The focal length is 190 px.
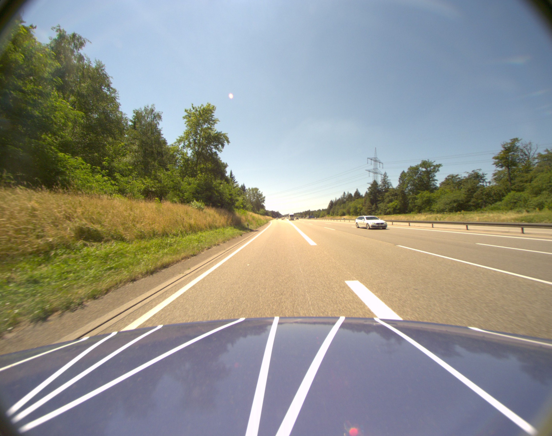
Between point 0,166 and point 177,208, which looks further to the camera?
point 177,208

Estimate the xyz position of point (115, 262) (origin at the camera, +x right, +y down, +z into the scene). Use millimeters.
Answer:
(-4579, 1207, 5497)

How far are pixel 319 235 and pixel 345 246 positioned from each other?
679 centimetres

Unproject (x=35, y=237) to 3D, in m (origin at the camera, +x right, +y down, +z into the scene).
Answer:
(-6.18, 0.44, 4.95)

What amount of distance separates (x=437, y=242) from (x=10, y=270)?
16.1 m

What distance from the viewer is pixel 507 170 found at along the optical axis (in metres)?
62.4

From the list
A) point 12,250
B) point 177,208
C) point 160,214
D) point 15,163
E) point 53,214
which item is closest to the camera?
point 12,250

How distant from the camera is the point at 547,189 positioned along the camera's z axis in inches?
1775

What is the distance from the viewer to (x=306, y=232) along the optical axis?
20.6 m

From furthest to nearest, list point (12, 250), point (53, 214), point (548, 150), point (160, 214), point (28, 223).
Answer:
point (548, 150) > point (160, 214) > point (53, 214) > point (28, 223) > point (12, 250)

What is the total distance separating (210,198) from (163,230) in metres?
18.1

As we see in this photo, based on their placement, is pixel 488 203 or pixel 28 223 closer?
pixel 28 223

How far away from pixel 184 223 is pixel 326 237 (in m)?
10.1

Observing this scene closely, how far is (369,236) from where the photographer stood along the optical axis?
14942mm

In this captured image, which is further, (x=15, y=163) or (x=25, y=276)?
(x=15, y=163)

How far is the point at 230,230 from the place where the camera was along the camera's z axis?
18.0 meters

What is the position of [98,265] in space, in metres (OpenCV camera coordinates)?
(-4.83, 1.23, 5.25)

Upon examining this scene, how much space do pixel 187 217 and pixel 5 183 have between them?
819 centimetres

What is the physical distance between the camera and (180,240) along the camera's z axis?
9738 millimetres

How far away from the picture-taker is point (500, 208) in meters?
53.8

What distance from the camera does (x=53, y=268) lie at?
4.57 metres

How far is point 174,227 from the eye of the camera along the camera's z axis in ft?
36.6

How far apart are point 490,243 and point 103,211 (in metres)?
18.1
